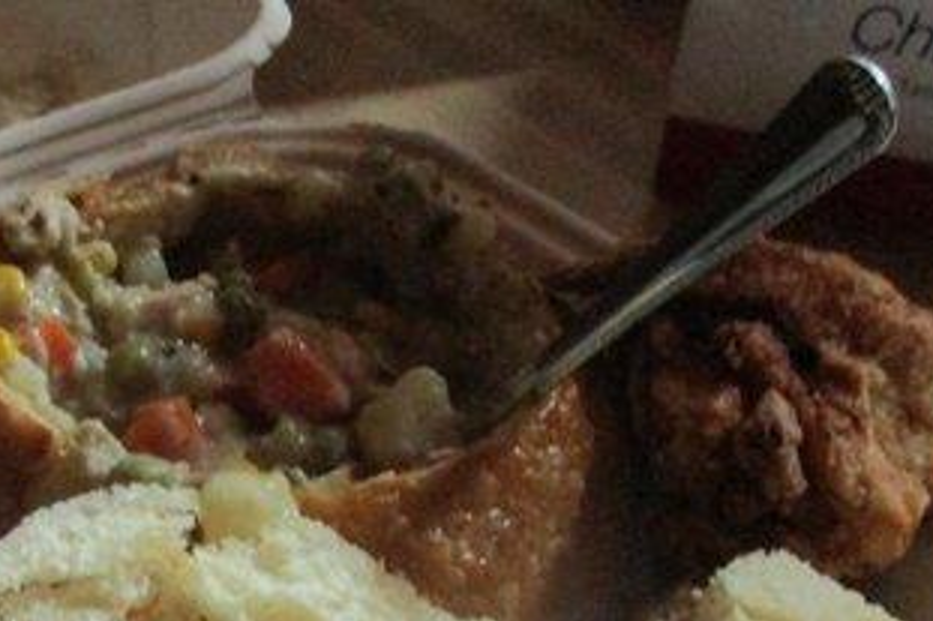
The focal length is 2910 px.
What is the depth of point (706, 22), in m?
0.625
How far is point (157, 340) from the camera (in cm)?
51.5
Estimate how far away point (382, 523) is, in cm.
48.5
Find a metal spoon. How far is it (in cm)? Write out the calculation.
Pixel: (733, 211)
Edge pixels: (484, 427), (889, 79)
Apparent size = sqrt((889 - 484)^2 + (427 - 79)^2) = 534 px
Actual size ≈ 9.2 cm
Distance = focal length * actual size / apparent size = 2910 * 9.2 / 534 = 50.1 cm
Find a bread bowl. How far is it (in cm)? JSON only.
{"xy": [256, 373], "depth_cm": 51.3}
